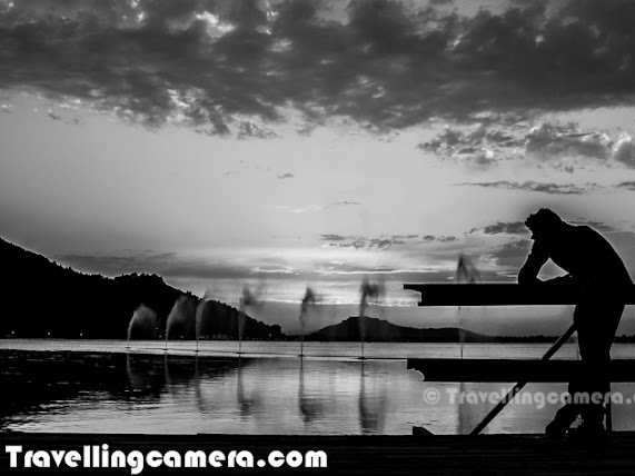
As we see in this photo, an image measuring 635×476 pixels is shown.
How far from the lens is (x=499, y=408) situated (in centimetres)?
632

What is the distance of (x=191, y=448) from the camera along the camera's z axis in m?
5.31

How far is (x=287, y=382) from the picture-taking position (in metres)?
42.0

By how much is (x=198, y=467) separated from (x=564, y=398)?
2792 mm

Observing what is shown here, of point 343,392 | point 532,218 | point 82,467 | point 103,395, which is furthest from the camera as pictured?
point 343,392

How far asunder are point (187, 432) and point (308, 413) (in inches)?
275

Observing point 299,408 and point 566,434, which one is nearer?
point 566,434

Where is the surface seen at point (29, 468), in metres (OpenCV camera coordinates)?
(-1.70, 1.36, 4.52)

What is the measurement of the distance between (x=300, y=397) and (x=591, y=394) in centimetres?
2615

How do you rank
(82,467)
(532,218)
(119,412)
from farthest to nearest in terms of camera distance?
1. (119,412)
2. (532,218)
3. (82,467)

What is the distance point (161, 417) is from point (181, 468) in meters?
17.8

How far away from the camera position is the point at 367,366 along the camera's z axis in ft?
230

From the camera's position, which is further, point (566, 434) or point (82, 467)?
point (566, 434)

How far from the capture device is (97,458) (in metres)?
4.78

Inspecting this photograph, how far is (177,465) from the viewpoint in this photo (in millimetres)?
4725

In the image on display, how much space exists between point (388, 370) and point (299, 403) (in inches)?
1284

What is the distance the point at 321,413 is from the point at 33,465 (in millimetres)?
21043

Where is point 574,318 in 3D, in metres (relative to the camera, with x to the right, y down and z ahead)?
(1.92, 0.60, 5.67)

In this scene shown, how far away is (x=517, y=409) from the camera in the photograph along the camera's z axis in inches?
1199

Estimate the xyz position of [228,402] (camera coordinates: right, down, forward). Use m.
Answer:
(-3.23, 5.95, 27.69)

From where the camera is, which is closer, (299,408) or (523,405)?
(299,408)

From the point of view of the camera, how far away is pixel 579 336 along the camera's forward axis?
560cm

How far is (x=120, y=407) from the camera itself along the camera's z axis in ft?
79.4
